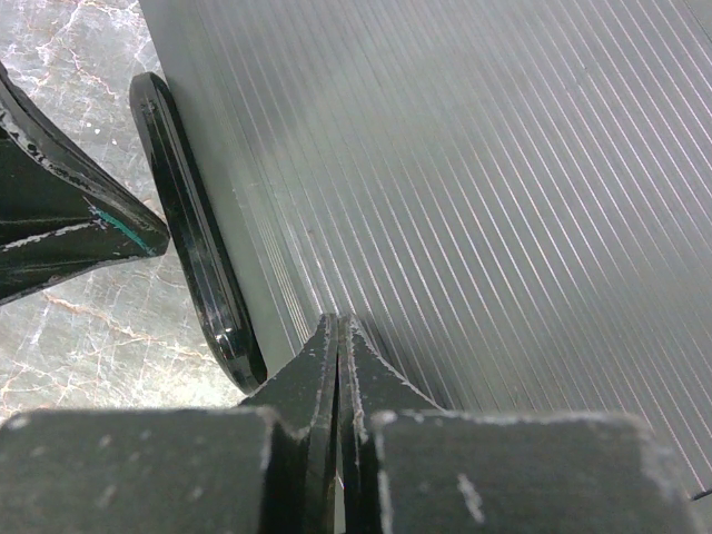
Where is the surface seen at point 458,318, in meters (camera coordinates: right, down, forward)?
(0.032, 0.016, 0.153)

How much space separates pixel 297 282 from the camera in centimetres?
15.5

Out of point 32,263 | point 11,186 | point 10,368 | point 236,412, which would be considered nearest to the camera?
point 236,412

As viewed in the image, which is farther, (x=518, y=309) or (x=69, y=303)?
(x=69, y=303)

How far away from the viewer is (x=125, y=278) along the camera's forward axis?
0.259m

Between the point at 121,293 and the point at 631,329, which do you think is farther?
the point at 121,293

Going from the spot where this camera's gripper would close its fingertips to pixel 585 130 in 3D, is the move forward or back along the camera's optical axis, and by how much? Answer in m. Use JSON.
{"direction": "forward", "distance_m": 0.019}

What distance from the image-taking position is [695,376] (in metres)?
0.151

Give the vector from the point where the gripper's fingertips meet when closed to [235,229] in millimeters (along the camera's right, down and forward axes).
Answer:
(-36, -30, 14)

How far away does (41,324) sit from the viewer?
0.837 feet

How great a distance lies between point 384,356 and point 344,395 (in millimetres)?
64

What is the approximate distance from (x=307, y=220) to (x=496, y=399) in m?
0.082

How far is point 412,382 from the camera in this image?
0.148 metres

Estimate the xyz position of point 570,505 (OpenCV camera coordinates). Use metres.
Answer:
(0.014, 0.015, 0.031)

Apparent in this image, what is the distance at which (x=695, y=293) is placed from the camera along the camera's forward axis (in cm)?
15.6

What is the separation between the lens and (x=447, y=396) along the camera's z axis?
0.485 ft

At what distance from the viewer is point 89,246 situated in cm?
17.6

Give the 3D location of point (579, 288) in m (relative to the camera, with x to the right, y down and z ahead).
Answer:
(0.072, 0.007, 0.156)

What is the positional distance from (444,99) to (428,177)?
0.030 m

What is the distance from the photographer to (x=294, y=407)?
0.078 meters

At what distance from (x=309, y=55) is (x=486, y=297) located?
0.106m

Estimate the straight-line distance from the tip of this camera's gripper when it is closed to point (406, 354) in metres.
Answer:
0.023

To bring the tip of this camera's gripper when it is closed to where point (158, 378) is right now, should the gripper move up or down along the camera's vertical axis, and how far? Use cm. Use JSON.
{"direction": "down", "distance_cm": 4.1}

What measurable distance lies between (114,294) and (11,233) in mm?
112

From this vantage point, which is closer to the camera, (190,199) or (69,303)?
(190,199)

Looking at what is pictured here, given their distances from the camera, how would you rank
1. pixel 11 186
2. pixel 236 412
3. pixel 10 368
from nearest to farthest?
pixel 236 412 → pixel 11 186 → pixel 10 368

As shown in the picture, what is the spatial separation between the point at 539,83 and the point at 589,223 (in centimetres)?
5.3
